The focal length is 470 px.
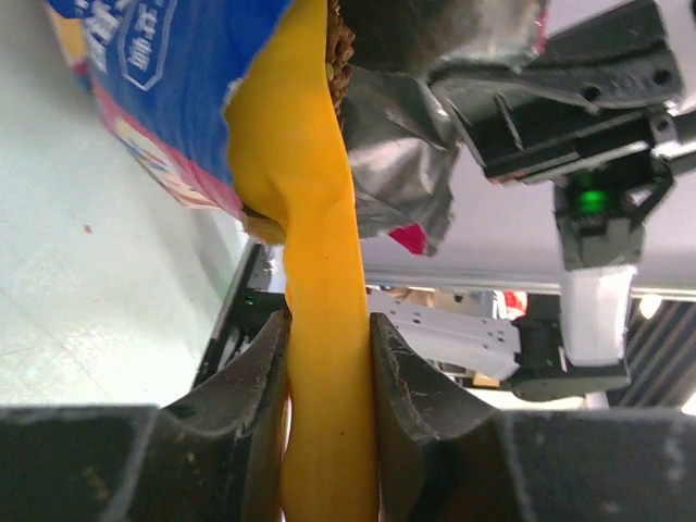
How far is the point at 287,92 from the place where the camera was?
0.15 m

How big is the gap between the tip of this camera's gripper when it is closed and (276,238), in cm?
3.3

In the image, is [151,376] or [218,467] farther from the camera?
[151,376]

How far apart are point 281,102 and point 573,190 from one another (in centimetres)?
27.9

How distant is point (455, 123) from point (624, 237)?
20.6 cm

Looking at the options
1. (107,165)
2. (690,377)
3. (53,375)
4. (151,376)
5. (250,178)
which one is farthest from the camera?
(690,377)

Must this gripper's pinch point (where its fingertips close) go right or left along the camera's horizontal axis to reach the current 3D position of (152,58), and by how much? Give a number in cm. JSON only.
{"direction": "left", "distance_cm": 6.6}

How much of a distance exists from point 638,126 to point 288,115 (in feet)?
0.66

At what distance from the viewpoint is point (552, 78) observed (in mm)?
222

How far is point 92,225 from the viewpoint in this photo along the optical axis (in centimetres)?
31.4

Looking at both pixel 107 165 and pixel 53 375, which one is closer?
pixel 53 375

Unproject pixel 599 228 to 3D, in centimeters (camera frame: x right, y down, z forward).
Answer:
(19.0, -2.4, 35.4)

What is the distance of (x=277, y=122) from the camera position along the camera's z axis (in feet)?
0.48

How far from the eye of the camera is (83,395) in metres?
0.31

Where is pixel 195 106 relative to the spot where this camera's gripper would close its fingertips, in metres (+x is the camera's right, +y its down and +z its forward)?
(-0.048, -0.071, 0.009)

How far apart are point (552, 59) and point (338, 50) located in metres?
0.12

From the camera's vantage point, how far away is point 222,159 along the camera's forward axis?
0.511 feet

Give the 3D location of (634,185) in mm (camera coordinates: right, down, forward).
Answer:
(205, -54, 334)

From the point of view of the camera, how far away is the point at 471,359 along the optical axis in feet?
1.79

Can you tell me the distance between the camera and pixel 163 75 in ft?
0.54

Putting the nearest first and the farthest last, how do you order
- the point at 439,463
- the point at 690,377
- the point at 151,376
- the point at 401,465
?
the point at 439,463
the point at 401,465
the point at 151,376
the point at 690,377

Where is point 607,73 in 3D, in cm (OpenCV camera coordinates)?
(12.5, -9.1, 22.6)

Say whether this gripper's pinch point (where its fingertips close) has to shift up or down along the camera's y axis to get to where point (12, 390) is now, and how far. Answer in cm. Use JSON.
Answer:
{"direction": "down", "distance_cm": 5.4}

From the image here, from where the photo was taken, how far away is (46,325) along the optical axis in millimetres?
277

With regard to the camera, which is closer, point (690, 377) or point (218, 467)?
point (218, 467)

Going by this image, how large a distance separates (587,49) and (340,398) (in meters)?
0.21

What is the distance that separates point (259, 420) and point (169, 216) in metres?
0.38
